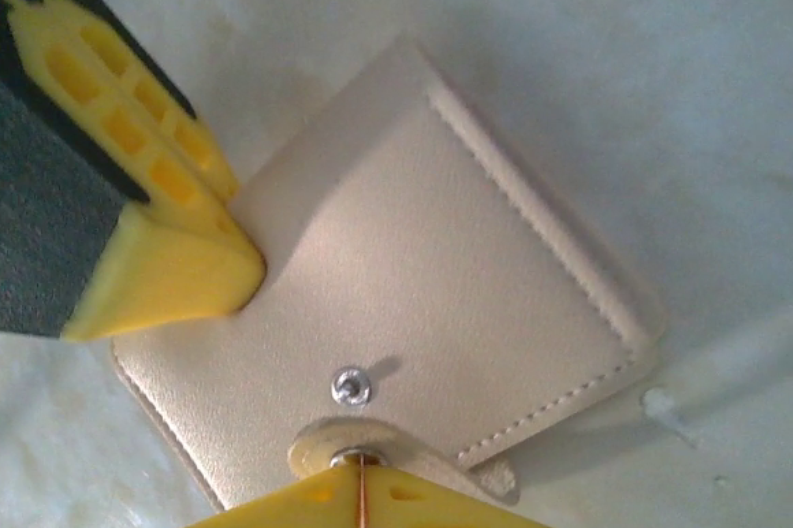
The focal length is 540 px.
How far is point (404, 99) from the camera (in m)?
0.096
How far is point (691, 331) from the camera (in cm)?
9.6
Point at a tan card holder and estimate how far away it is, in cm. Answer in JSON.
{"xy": [431, 268], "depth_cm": 9.9}
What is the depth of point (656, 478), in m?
0.099
